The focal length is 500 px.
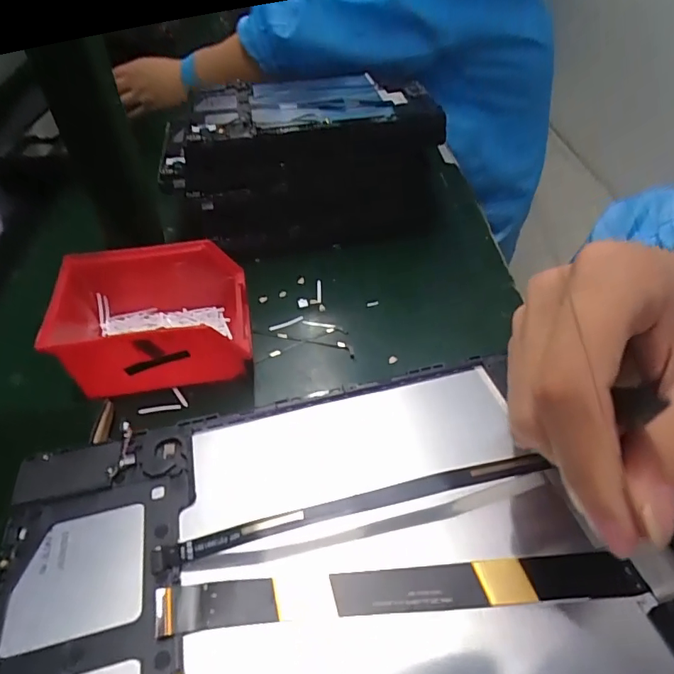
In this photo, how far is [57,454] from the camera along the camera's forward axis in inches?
7.87

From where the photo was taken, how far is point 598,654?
14.4cm

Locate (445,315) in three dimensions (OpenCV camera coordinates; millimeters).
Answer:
(101, -20, 468)

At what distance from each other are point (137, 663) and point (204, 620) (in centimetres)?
2.1

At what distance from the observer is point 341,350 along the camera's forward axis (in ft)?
1.415

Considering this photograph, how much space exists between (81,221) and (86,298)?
101 millimetres

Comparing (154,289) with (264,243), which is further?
(264,243)

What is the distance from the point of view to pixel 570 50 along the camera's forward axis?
841 millimetres

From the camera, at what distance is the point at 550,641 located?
0.146 m

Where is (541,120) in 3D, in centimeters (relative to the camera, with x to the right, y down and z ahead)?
(33.6, -35.6, 82.2)

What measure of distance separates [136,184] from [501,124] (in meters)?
0.560

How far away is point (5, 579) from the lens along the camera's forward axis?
166mm

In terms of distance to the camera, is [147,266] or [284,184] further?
[284,184]

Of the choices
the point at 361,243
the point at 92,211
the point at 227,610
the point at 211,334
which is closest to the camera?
the point at 227,610

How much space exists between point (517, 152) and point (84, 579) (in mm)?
838

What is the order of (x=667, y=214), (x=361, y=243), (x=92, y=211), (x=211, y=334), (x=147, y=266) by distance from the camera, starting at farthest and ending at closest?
1. (x=361, y=243)
2. (x=92, y=211)
3. (x=147, y=266)
4. (x=211, y=334)
5. (x=667, y=214)

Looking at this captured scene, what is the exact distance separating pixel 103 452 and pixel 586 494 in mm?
170

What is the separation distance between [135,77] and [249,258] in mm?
341

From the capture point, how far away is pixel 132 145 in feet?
1.485

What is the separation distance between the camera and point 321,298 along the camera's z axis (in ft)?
1.575

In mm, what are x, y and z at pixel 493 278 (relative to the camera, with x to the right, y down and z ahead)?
(157, -59, 502)

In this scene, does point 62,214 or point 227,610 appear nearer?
point 227,610

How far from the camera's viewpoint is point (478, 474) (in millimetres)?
177
